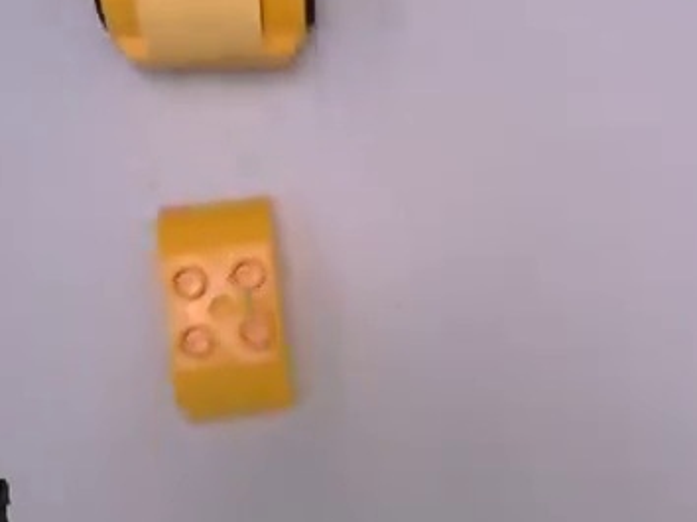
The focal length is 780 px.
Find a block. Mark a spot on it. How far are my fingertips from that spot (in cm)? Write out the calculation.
Where the fingertips would meet: at (386, 511), depth ≈ 9.5 cm
Block: at (225, 308), depth ≈ 21.0 cm
Ahead = object depth − fingertip depth = 21.0 − 9.5 = 11.5 cm
Right of the fingertips ≈ -4.3 cm
Down from the fingertips ≈ -1.3 cm
Total distance = √(ahead² + right² + down²) = √(11.5² + (-4.3)² + (-1.3)²) = 12.3 cm
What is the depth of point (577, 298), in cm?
23.7
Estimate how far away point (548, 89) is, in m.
0.243
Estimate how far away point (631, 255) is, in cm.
24.0
